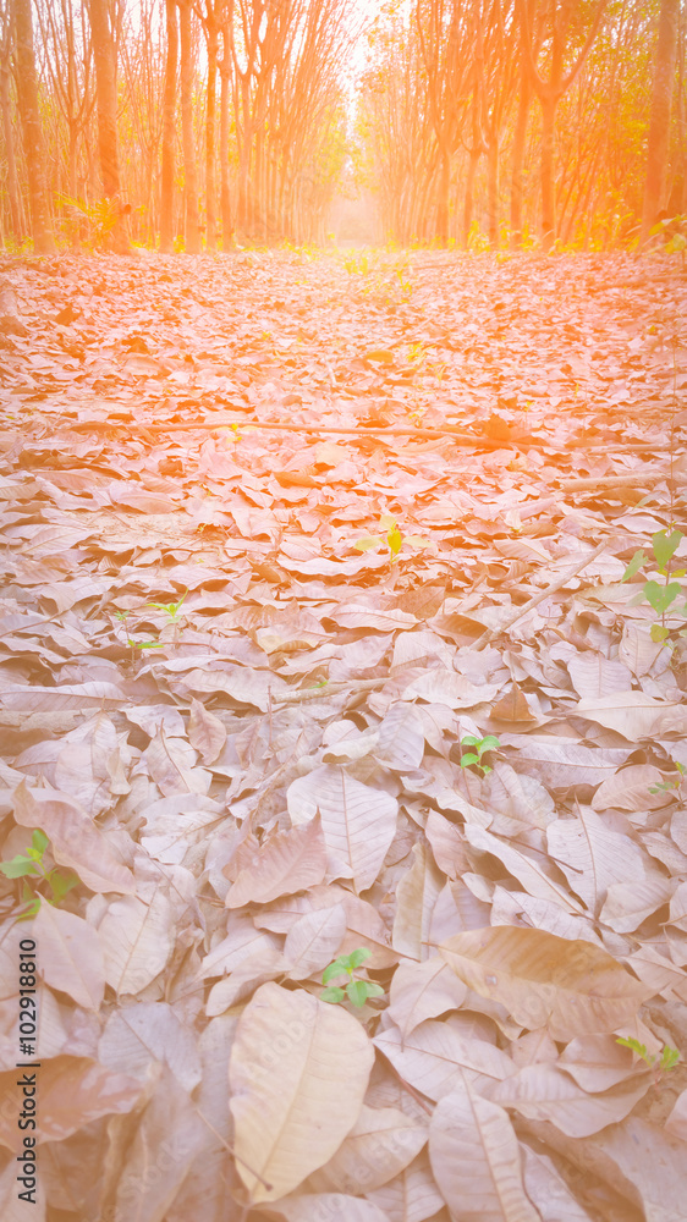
Prompt: Give me the depth of the green seedling at <657, 588>. Report lengths in m. Answer in JSON.
Response: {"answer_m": 1.177}

Prompt: If I drew a straight line from the small green sprout at <390, 538> to point <496, 777>, how long would it be (m)? Answer in JSON.
Response: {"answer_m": 0.618}

Prompt: in the picture how much farther away the fallen stick at <539, 598> is than point <529, 747>
Report lengths in m. Answer in JSON.
Response: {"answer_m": 0.242}

